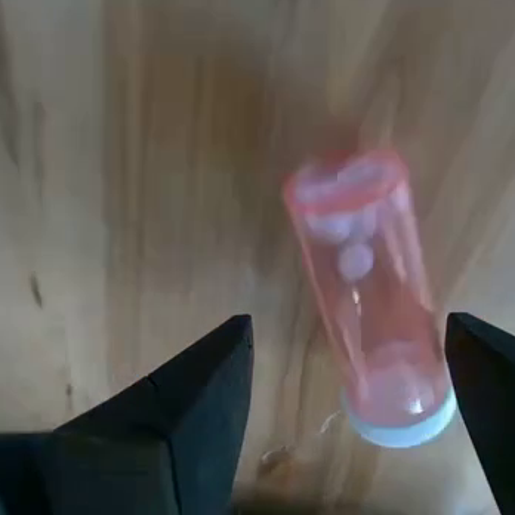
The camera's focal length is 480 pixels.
[request] Ignoring the half of the frame that the white cap near column 406, row 435 is missing from, which half remains to look at, left or right?
(1) right (2) left
[reply] 1
[request] Would a gripper starting at the left edge of the image have more or less risk of hitting the pink medicine bottle near column 349, row 204 than one at the right edge?
(1) less (2) more
[reply] 1
[request] After turning the picture upside down, would the white cap near column 406, row 435 end up nearer the top edge than the pink medicine bottle near column 349, row 204?
(1) yes (2) no
[reply] 1
[request] Moving the pink medicine bottle near column 349, row 204 the greatest distance sideways to touch a side border, which border, left or right, would it touch?
(1) right (2) left
[reply] 2
